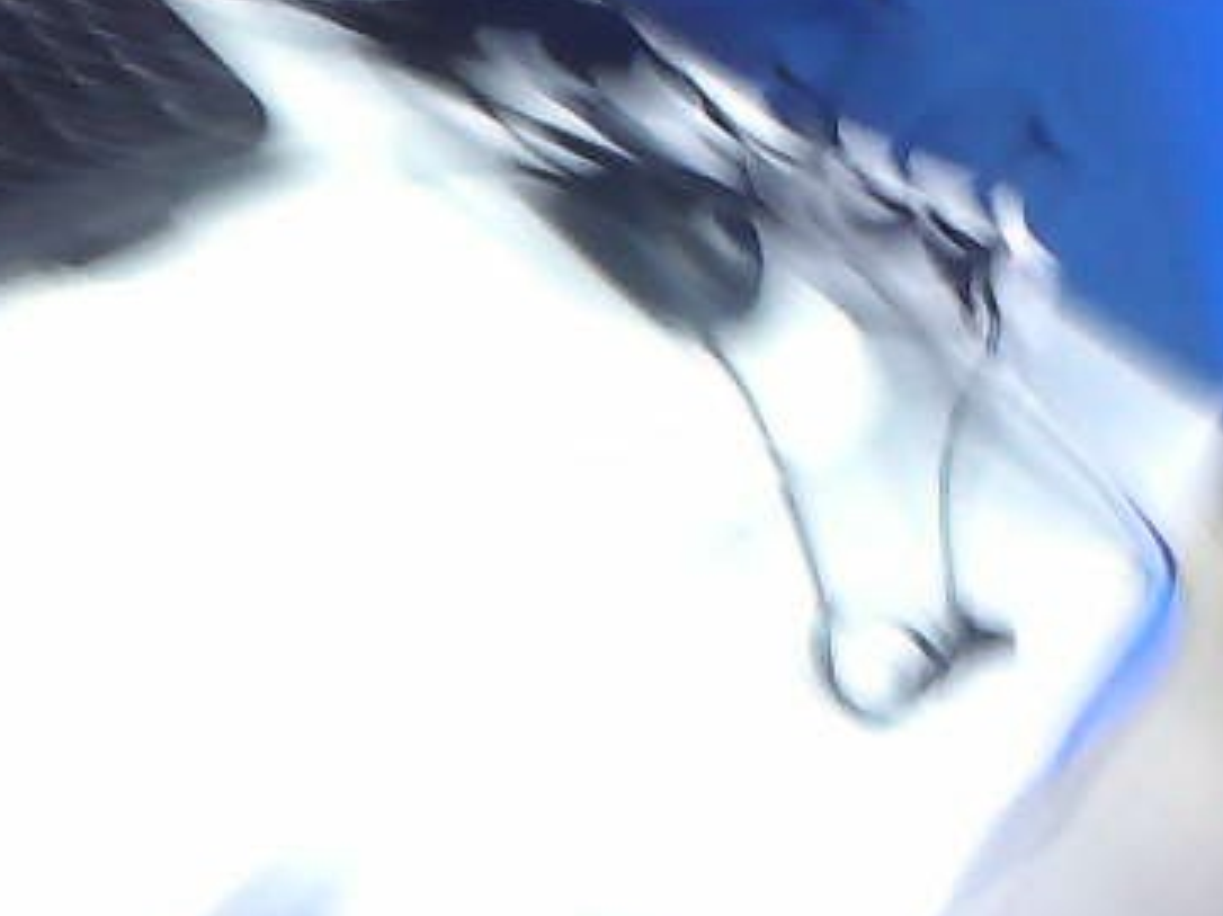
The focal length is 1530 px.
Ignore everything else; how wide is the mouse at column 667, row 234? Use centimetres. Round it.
About 5 centimetres
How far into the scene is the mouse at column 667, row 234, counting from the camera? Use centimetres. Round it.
About 54 centimetres
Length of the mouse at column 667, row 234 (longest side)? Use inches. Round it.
About 3 inches
